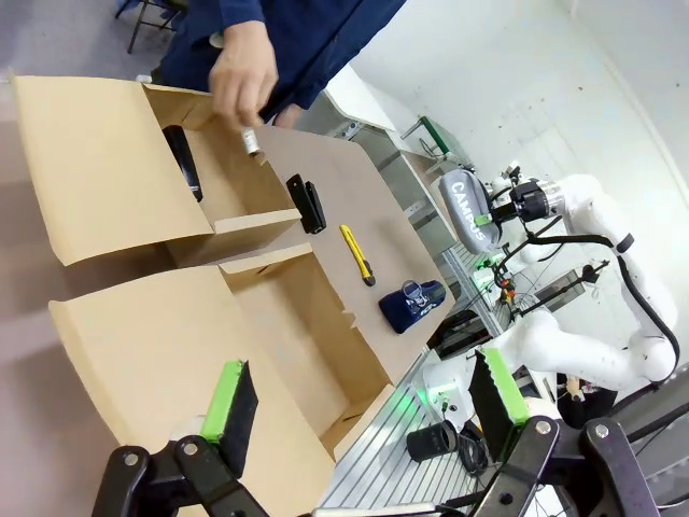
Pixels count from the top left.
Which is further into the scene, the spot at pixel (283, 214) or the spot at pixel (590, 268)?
The spot at pixel (590, 268)
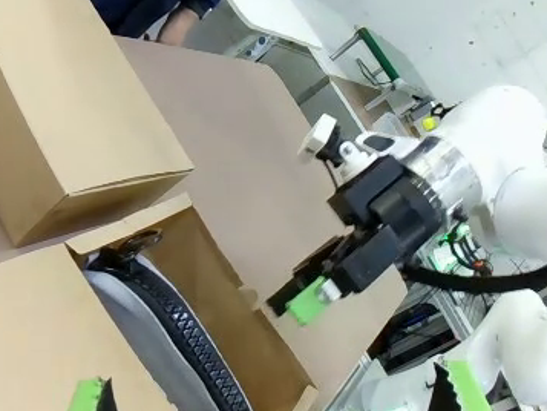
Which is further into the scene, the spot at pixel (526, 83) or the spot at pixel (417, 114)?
The spot at pixel (526, 83)
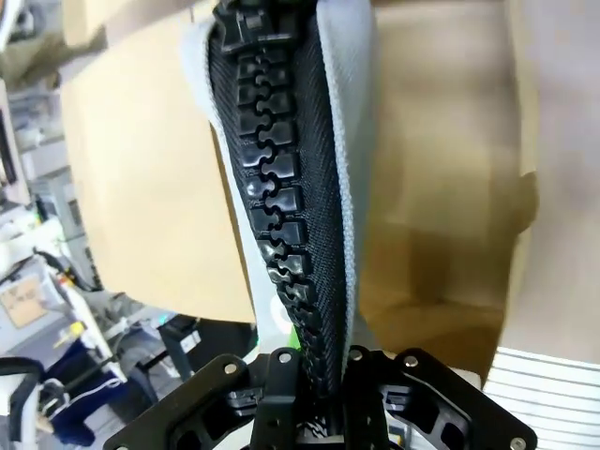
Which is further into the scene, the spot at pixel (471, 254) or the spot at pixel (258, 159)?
The spot at pixel (471, 254)
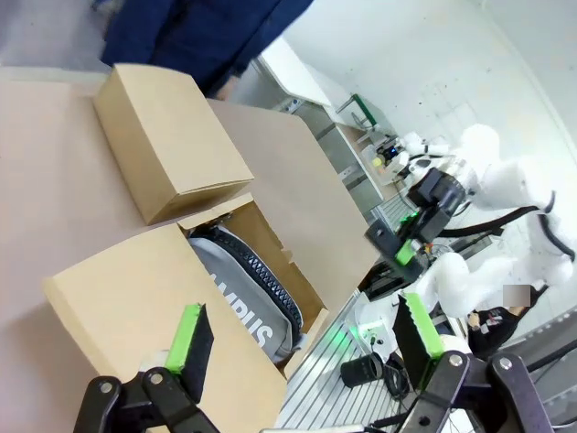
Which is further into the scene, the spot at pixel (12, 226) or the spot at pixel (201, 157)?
The spot at pixel (201, 157)
